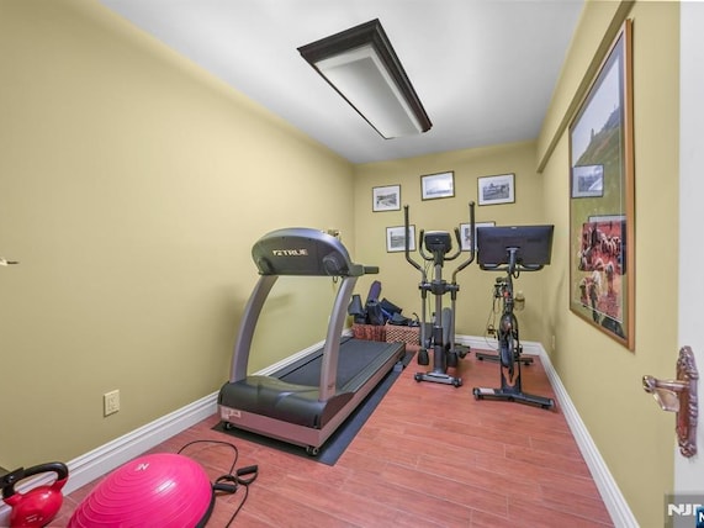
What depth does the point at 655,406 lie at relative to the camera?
40.6 inches

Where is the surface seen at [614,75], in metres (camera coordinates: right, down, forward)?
(1.15, -0.83, 1.32)

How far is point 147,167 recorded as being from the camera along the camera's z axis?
5.99ft

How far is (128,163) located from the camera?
1730 mm

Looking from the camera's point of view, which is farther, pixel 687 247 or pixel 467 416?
pixel 467 416

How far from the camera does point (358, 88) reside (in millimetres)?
2202

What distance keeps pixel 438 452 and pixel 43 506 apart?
190 centimetres

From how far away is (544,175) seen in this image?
329 cm

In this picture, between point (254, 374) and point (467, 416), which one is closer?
point (467, 416)

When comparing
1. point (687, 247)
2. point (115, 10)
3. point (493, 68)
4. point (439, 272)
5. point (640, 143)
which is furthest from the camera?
point (439, 272)

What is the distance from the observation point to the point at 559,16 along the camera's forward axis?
1.72 m

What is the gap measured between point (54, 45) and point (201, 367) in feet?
6.62

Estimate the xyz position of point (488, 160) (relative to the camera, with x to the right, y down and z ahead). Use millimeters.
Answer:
(1706, -1289, 3715)

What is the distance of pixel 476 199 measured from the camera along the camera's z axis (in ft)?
12.4

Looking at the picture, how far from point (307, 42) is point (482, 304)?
3.32 meters

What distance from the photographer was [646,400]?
3.55 feet

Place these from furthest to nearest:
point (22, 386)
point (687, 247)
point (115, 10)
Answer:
1. point (115, 10)
2. point (22, 386)
3. point (687, 247)

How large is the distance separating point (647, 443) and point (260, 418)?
6.23ft

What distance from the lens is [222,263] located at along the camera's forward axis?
234cm

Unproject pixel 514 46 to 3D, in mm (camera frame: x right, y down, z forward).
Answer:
(1073, -1440, 1966)

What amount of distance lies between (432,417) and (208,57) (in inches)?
120

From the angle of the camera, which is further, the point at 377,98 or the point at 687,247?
the point at 377,98

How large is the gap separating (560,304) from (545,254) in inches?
17.4
